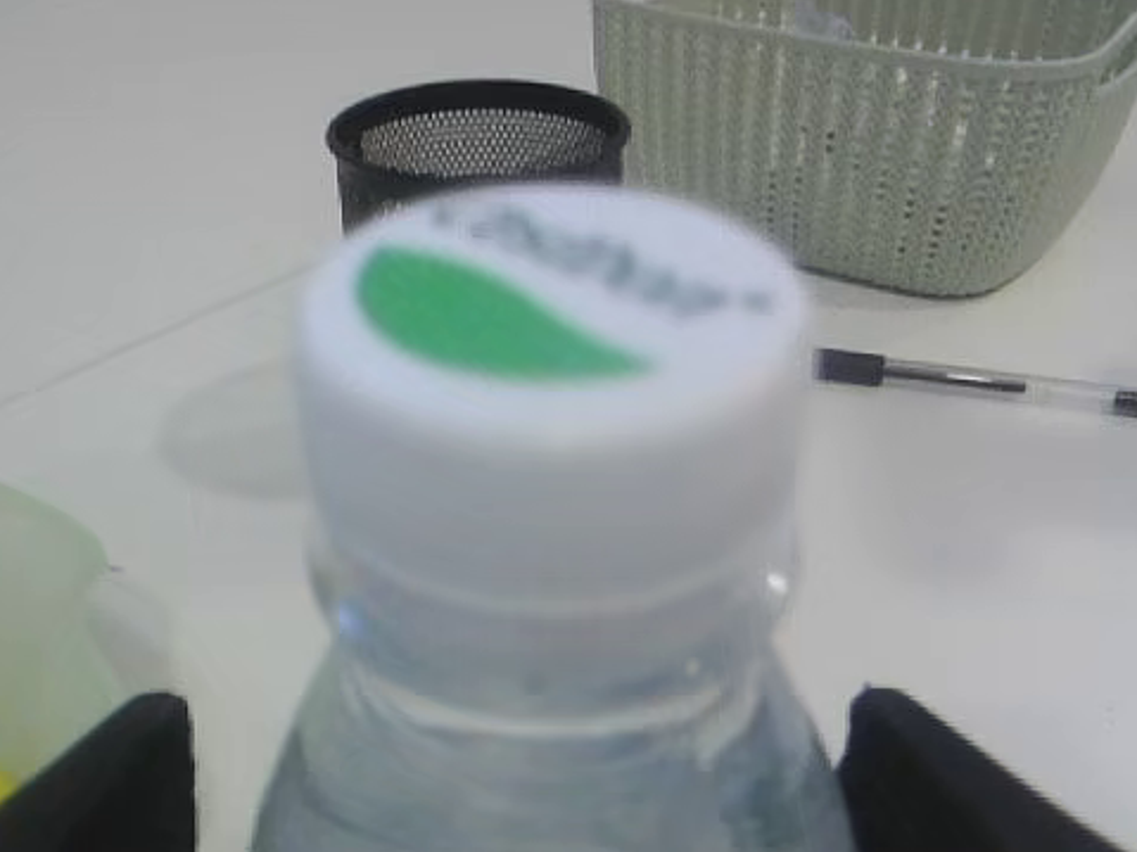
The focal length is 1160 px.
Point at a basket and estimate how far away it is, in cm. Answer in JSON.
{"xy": [922, 150], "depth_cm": 41.8}
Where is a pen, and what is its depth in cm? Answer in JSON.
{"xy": [858, 369], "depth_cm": 40.2}
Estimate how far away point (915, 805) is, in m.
0.099
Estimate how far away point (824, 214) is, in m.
0.454
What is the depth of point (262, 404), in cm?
40.1
